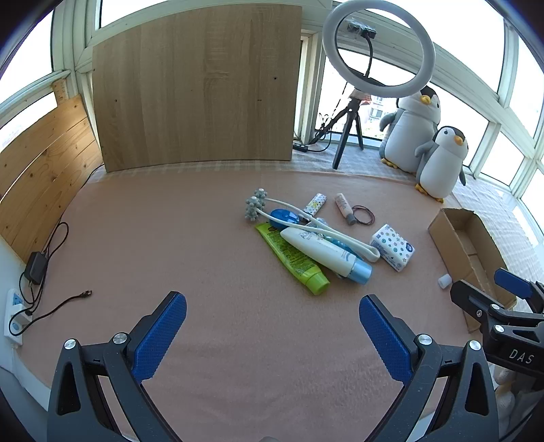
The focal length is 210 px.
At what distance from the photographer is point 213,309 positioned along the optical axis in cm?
25.9

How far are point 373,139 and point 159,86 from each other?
0.665 meters

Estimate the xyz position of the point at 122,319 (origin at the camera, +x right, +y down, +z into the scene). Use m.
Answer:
(-0.221, 0.127, 0.228)

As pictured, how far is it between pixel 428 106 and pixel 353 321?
580 millimetres

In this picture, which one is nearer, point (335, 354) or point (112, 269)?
point (335, 354)

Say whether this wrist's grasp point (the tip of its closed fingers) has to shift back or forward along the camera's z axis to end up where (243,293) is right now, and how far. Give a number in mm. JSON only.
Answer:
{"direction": "forward", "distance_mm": 147}

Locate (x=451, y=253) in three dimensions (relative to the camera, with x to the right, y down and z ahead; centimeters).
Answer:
(34.9, 4.2, 29.8)

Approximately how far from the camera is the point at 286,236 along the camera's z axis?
304 millimetres

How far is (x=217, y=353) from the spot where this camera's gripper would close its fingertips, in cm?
16.0

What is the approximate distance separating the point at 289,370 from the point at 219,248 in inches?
8.16

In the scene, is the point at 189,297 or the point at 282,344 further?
the point at 189,297

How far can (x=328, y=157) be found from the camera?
535mm

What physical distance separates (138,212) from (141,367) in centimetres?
39.4

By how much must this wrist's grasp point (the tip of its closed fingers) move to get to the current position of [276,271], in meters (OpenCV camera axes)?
(0.006, 0.022, 0.172)

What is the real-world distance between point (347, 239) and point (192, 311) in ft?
0.839

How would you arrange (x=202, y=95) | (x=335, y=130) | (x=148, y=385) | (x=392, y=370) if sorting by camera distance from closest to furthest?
(x=392, y=370) < (x=148, y=385) < (x=202, y=95) < (x=335, y=130)

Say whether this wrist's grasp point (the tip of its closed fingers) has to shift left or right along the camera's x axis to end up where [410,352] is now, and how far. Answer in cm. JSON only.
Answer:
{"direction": "right", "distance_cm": 5.3}

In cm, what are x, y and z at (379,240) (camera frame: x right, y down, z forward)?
(17.8, 1.4, 31.6)

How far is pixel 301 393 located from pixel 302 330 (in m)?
0.085

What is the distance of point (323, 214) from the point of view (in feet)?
1.260

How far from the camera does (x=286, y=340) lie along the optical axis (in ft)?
0.778

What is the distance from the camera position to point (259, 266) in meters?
0.307

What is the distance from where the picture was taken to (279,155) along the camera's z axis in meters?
0.496

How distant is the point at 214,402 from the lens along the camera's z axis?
17.7 cm

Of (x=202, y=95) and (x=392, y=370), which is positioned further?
(x=202, y=95)

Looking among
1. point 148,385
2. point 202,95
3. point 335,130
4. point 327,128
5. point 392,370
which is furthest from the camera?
point 335,130

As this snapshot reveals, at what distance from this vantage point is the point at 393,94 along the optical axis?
342 mm
